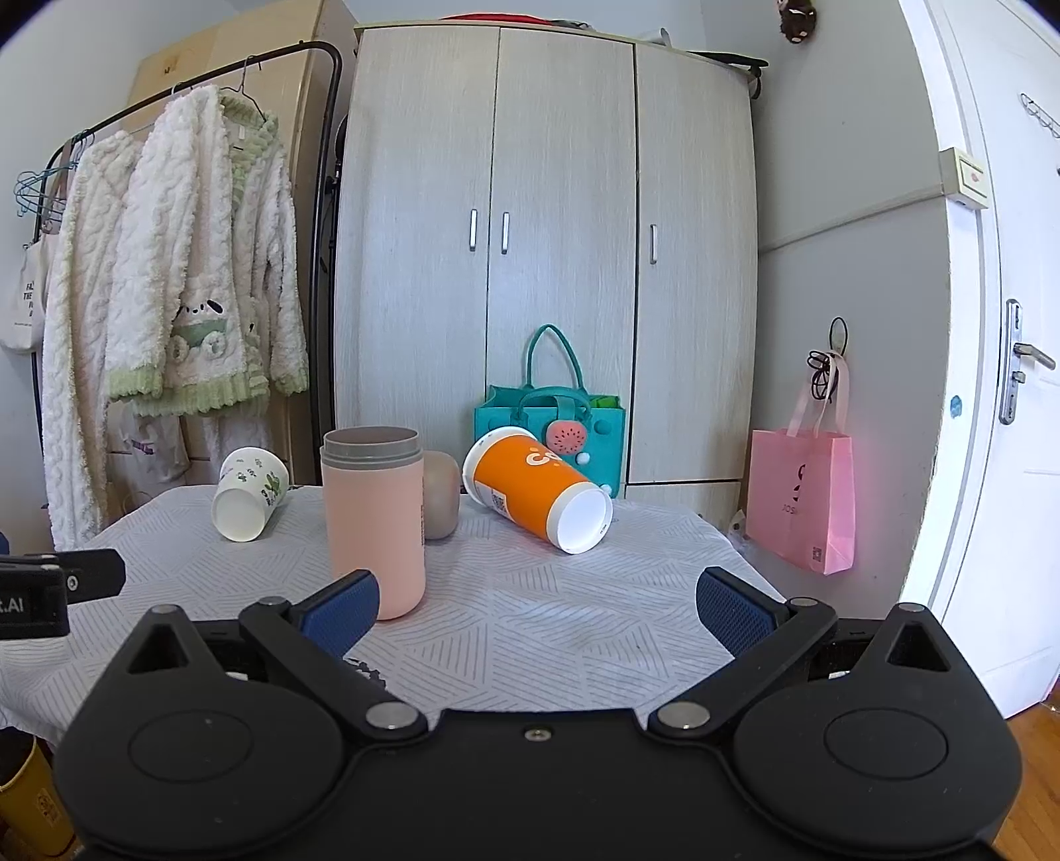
If the pink bag near <802, 497> were shoved to the left across the picture, would it head toward the edge or the middle?
The middle

Which half of the photo, right or left, would you crop off to keep the part of the pink bag near <802, 497>?
Left

Sliding the upright pink tumbler near <373, 520> straight sideways in the image until it meets the wardrobe near <549, 264>, which direction would it travel: left or right?
Right

Would an on-camera flash light the orange cup near <538, 489> more strongly than the wardrobe near <549, 264>?
Yes

If I put my fingers on the right side of the upright pink tumbler near <373, 520>, from the camera's view, are they between the upright pink tumbler near <373, 520> and the orange cup near <538, 489>?
Yes

